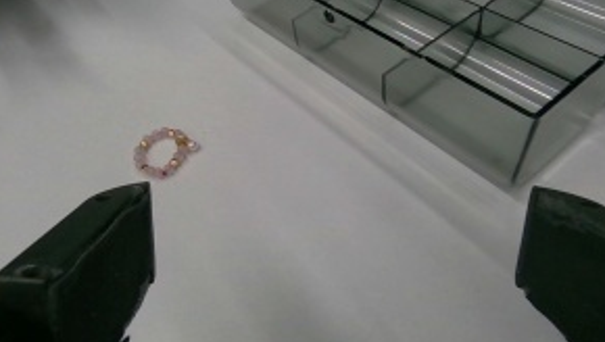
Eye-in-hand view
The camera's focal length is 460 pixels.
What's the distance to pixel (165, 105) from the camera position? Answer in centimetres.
23.1 cm

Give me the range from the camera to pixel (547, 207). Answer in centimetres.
8.4 cm

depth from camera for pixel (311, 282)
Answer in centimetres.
16.0 cm

